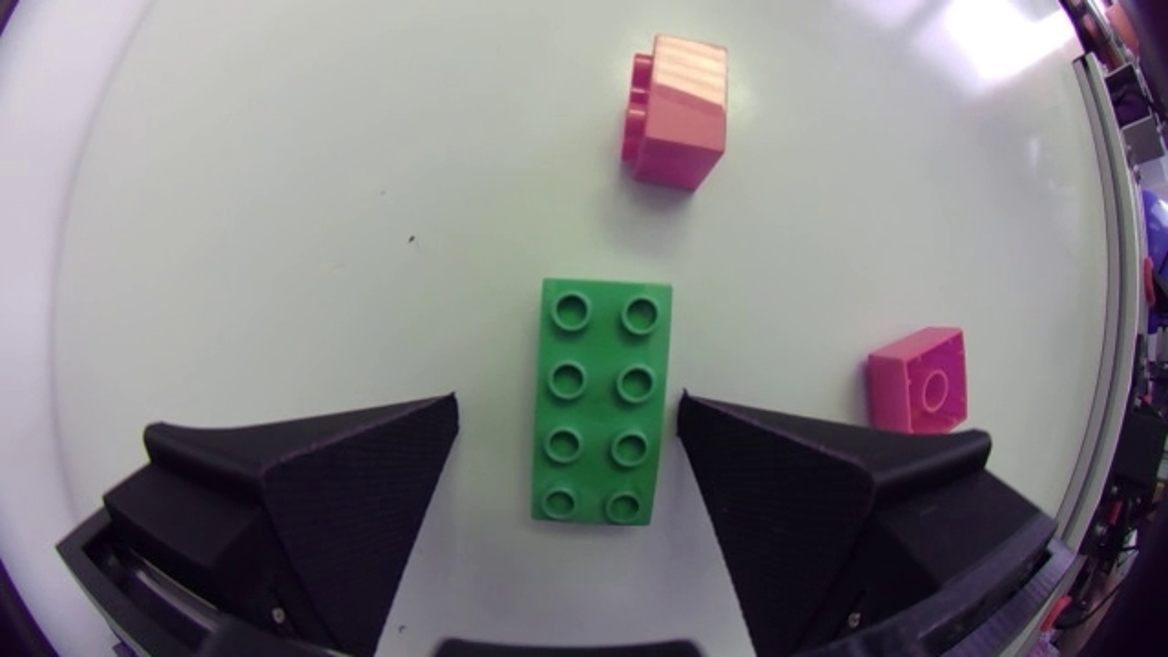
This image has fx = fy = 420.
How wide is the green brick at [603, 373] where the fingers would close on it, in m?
Roughly 0.03 meters
